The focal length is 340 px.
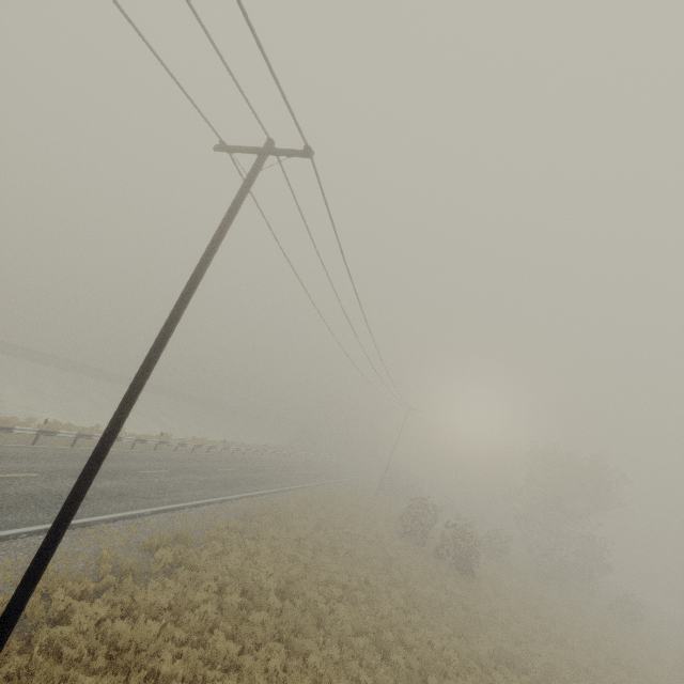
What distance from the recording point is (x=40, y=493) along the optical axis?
12703 mm

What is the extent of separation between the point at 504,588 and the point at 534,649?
9.25m

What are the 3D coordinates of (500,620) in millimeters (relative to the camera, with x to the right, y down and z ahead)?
(8426, 14780, 18156)

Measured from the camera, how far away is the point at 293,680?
28.5 feet

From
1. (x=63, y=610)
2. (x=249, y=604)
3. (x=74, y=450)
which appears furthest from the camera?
(x=74, y=450)

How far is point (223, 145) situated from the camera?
8625mm

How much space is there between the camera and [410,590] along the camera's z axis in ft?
58.2

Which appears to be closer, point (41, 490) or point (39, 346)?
point (41, 490)

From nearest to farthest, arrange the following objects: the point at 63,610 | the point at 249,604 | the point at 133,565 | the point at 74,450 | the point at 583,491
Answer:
the point at 63,610
the point at 133,565
the point at 249,604
the point at 74,450
the point at 583,491

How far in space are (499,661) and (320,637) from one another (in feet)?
28.7

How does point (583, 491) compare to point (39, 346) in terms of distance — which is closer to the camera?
point (583, 491)

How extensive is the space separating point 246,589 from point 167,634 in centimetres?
369

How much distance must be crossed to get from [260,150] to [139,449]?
75.8 feet

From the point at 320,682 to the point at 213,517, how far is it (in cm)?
962

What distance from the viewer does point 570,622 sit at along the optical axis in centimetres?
2391

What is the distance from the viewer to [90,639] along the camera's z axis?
7.79 metres

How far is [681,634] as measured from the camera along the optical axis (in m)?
32.8

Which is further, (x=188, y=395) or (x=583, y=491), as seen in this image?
(x=188, y=395)
